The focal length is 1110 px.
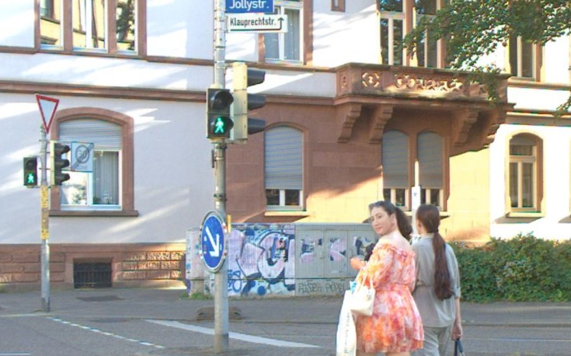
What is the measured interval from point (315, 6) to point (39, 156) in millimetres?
8481

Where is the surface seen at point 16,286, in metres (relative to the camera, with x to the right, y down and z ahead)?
(-6.50, 2.51, 27.02)

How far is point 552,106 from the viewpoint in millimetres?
33632

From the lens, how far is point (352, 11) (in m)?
30.9

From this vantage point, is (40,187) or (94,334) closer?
(94,334)

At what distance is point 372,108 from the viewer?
101 ft

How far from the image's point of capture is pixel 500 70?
108ft

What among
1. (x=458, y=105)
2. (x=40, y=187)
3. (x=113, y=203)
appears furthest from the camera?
(x=458, y=105)

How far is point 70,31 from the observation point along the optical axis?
28.0 meters

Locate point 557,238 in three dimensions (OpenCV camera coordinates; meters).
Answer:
(7.21, 1.54, 28.93)

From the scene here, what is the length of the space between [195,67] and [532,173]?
11.3 meters

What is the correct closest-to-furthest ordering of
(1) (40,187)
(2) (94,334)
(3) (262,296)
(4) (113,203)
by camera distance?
(2) (94,334) → (1) (40,187) → (3) (262,296) → (4) (113,203)

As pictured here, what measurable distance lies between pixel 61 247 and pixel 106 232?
3.85 feet

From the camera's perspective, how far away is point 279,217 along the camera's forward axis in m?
29.8

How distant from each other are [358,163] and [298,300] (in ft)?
24.7

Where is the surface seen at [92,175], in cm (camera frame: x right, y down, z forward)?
(-489, -4, 2830)

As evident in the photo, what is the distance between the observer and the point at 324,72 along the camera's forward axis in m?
30.5

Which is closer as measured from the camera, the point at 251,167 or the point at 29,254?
the point at 29,254

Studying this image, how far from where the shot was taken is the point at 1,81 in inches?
1065

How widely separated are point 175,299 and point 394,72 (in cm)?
957

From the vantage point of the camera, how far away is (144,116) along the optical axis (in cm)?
2856

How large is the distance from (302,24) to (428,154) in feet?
16.9

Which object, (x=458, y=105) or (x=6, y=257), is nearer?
(x=6, y=257)
